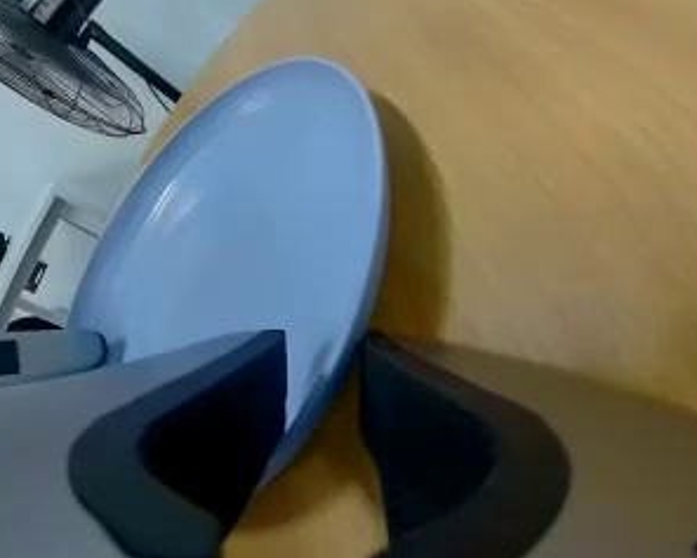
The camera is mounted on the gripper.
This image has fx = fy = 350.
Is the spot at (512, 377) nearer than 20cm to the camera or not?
Yes.
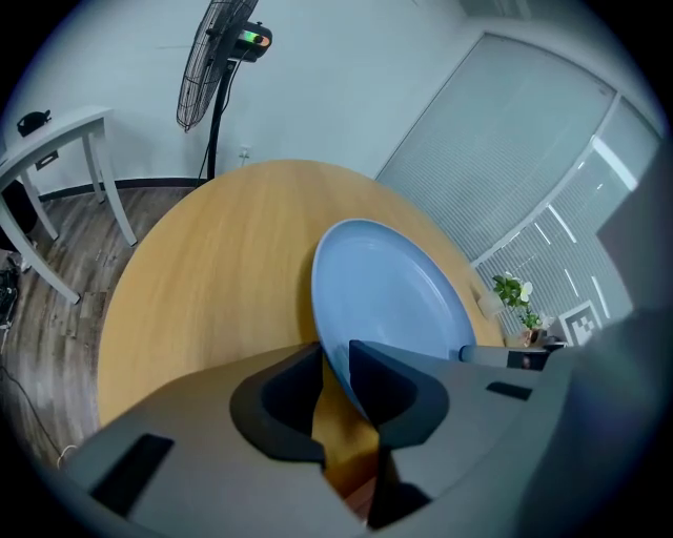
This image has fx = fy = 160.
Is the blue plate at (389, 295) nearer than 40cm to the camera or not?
Yes.
